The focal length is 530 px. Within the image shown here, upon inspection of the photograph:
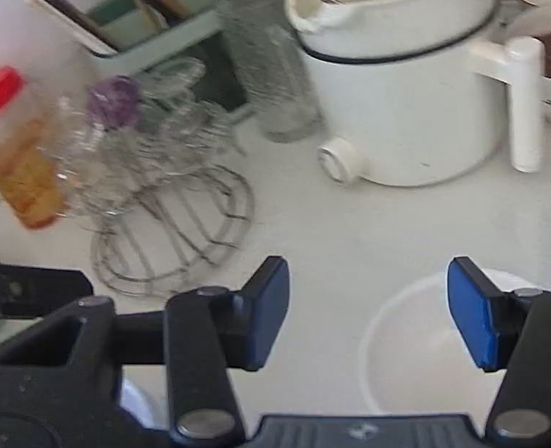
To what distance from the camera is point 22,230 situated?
0.601 metres

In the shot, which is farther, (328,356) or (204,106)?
(204,106)

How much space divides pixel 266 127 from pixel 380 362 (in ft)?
1.009

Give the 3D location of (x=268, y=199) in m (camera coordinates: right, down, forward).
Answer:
(-0.006, -0.022, 0.495)

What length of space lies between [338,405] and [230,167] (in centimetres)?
29.0

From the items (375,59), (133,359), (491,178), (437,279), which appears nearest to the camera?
(133,359)

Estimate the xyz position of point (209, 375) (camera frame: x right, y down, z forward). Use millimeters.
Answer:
(-10, 21, 72)

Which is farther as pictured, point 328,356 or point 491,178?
point 491,178

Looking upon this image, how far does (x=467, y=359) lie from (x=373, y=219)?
0.499 feet

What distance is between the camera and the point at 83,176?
462 millimetres

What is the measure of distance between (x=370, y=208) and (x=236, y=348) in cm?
35.7

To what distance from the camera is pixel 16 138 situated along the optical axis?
53.4cm

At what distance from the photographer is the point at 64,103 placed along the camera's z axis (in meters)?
0.500

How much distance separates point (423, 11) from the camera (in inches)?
12.75

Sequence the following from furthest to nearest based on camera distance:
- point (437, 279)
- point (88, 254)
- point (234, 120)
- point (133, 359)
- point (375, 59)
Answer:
point (234, 120) → point (88, 254) → point (375, 59) → point (437, 279) → point (133, 359)

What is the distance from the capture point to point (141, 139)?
1.548 feet

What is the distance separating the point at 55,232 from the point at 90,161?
0.527 feet

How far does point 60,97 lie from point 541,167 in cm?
46.1

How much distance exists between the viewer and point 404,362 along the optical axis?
0.321 meters

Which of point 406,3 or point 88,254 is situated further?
point 88,254

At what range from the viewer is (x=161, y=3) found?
51.5 cm

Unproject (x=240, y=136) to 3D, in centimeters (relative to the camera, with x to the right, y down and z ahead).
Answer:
(-3.9, -9.5, 58.4)

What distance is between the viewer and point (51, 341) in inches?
3.36
